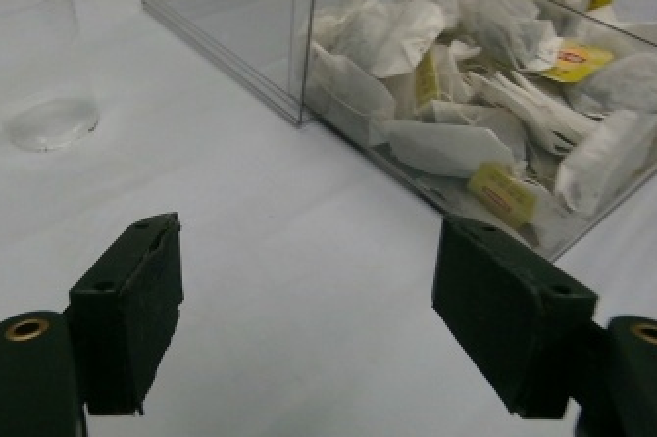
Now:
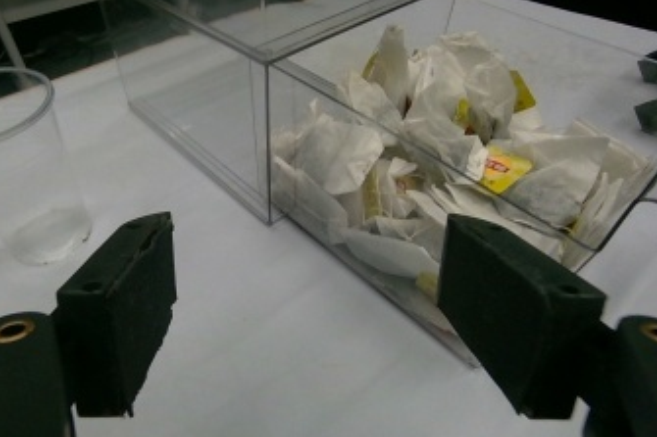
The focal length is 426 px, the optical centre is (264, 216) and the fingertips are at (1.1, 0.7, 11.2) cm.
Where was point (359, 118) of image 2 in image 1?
[414, 0]
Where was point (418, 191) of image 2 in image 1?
[482, 76]
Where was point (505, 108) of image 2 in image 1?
out of view
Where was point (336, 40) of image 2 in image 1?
out of view
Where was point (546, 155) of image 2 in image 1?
[631, 44]
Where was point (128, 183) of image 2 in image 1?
[140, 79]
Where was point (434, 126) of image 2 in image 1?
[505, 3]
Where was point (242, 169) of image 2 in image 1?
[270, 71]
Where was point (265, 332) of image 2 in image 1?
[293, 230]
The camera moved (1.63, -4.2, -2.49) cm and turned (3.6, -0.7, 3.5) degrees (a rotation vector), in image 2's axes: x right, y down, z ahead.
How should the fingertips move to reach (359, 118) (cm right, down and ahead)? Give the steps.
Same point in image 1: (414, 0)
Lens distortion: small
Without the rotation = (414, 0) rotated by (-3.6, 0.7, -3.5) degrees = (403, 23)
Parallax in y = 23 - 118 = -95 px
Pixels from centre = 23 - 216 = -193 px
Depth = (focal length * move down - pixels from centre * move ahead) / parallax = (426 * (-4.2) - (-193) * (-2.49)) / (-95) = (-1789.2 - 480.57) / (-95) = -2269.77 / (-95) = 23.9 cm
Right of the camera = (x - centre x) * depth / focal length = (359 - 264) * 23.9 / 426 = 5.3 cm
Down from the camera = (y - centre y) * depth / focal length = (118 - 216) * 23.9 / 426 = -5.5 cm
Offset = (right, down, depth) - fingertips = (5.3, -5.5, 23.9) - (1.1, 0.7, 11.2) = (4.2, -6.2, 12.7) cm
Between the fingers? no
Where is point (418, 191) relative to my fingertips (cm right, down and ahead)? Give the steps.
Same point in image 1: (482, 76)
Lens distortion: small
Without the rotation = (482, 76) rotated by (-3.6, 0.7, -3.5) degrees = (476, 91)
Parallax in y = 91 - 191 = -100 px
Pixels from centre = 91 - 216 = -125 px
Depth = (focal length * move down - pixels from centre * move ahead) / parallax = (426 * (-4.2) - (-125) * (-2.49)) / (-100) = (-1789.2 - 311.25) / (-100) = -2100.45 / (-100) = 21.0 cm
Right of the camera = (x - centre x) * depth / focal length = (418 - 264) * 21.0 / 426 = 7.6 cm
Down from the camera = (y - centre y) * depth / focal length = (191 - 216) * 21.0 / 426 = -1.2 cm
Offset = (right, down, depth) - fingertips = (7.6, -1.2, 21.0) - (1.1, 0.7, 11.2) = (6.5, -1.9, 9.8) cm
Between the fingers? no
